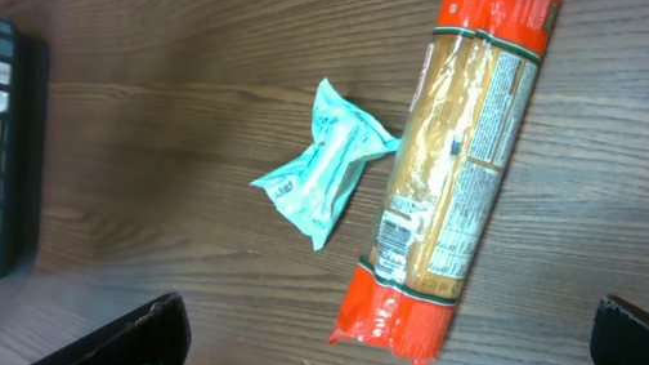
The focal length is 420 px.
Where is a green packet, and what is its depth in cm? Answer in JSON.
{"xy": [309, 186], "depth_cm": 34.5}
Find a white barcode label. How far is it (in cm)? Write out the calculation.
Pixel: (395, 232)
Endpoints: (386, 278), (399, 217)
Apparent span = √((399 − 386)² + (278 − 217)²) = 62 px
Actual span ≈ 4.3 cm
Distance from the camera = focal length × actual span ÷ apparent span = 420 × 4.3 ÷ 62 = 29.1 cm
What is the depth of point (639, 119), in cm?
28.0
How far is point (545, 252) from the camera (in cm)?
29.7
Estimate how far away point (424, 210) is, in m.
0.286
